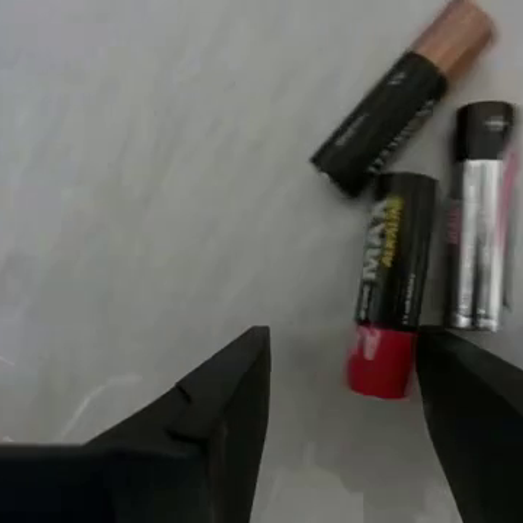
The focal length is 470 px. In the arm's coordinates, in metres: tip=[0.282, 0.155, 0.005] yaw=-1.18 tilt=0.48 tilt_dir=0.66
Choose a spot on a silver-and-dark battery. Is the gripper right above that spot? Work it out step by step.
Silver-and-dark battery: at (483, 186)
Where the gripper would land: (340, 347)
Gap right in the image ≈ 0.031 m
Gap up in the image ≈ 0.035 m
Image right, in the arm's axes = (cos(yaw), sin(yaw)) = (cos(-1.18), sin(-1.18)) = (0.381, -0.925)
Image up, in the arm's axes = (-sin(yaw), cos(yaw)) = (0.925, 0.381)
Move = gap right × image right + gap up × image up = 0.031 × (0.381, -0.925) + 0.035 × (0.925, 0.381) = (0.044, -0.015) m
Target = tip + move = (0.282, 0.155) + (0.044, -0.015) = (0.326, 0.140) m
Distance to move = √(0.044² + (-0.015)²) = 0.046 m
Lined up (within 0.02 m)? 0.046 ≥ 0.02, so no
